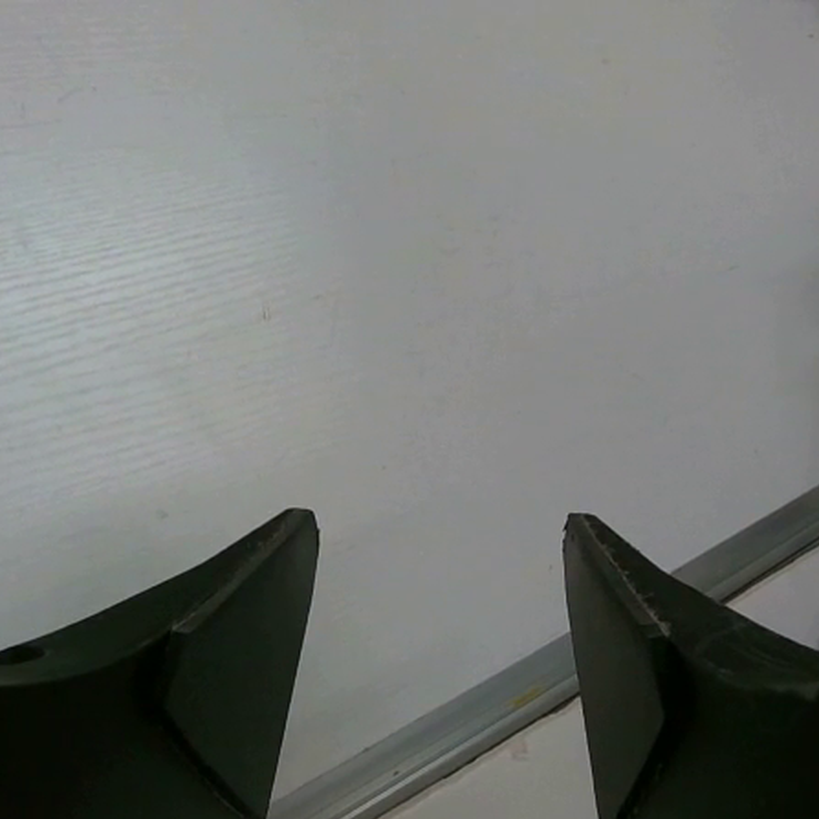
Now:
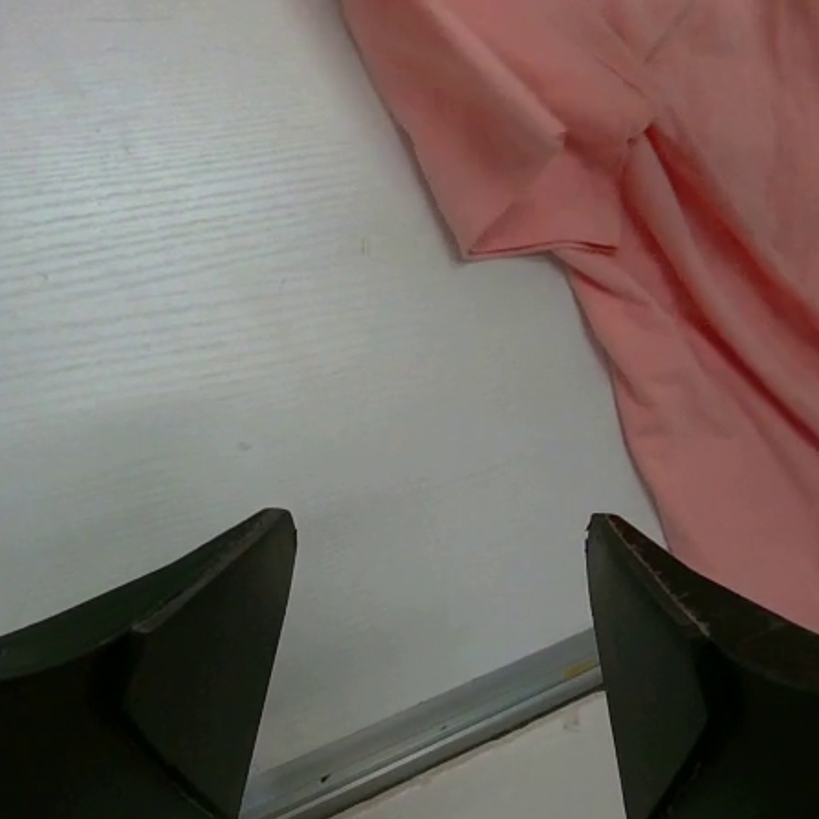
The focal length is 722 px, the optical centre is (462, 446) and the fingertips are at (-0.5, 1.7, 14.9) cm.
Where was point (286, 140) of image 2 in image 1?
[179, 222]
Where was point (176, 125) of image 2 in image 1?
[71, 218]
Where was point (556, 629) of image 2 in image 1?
[500, 658]
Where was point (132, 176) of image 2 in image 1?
[32, 269]
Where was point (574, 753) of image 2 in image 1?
[524, 783]
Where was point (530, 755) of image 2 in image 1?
[481, 790]
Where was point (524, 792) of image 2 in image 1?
out of view
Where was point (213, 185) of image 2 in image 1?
[112, 270]
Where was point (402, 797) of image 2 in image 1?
out of view
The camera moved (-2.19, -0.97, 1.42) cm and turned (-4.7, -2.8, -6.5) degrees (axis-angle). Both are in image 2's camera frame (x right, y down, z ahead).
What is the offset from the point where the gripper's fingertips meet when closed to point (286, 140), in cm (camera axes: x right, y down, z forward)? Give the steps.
In image 1: (179, 222)
Lens distortion: small
Corrected for the turn = (179, 222) rotated by (4.7, 2.8, 6.5) degrees = (242, 130)
Disparity in x = 242 - 286 = -44 px
Pixels from centre = 242 - 462 = -220 px
Depth = (focal length * move right - pixels from centre * move ahead) / disparity = (722 * (-2.19) - (-220) * 1.42) / (-44) = (-1581.18 - (-312.4)) / (-44) = -1268.78 / (-44) = 28.8 cm
Right of the camera: about -7.1 cm
Down from the camera: about -12.4 cm
Offset = (right, down, depth) - fingertips = (-7.1, -12.4, 28.8) - (-0.5, 1.7, 14.9) = (-6.6, -14.1, 13.9) cm
Between the fingers? no
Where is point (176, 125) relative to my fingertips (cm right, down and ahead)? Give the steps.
In image 1: (71, 218)
Lens distortion: small
Corrected for the turn = (71, 218) rotated by (4.7, 2.8, 6.5) degrees = (135, 116)
Disparity in x = 135 - 176 = -41 px
Pixels from centre = 135 - 462 = -327 px
Depth = (focal length * move right - pixels from centre * move ahead) / disparity = (722 * (-2.19) - (-327) * 1.42) / (-41) = (-1581.18 - (-464.34)) / (-41) = -1116.84 / (-41) = 27.2 cm
Right of the camera: about -10.9 cm
Down from the camera: about -12.3 cm
Offset = (right, down, depth) - fingertips = (-10.9, -12.3, 27.2) - (-0.5, 1.7, 14.9) = (-10.4, -14.0, 12.3) cm
Between the fingers? no
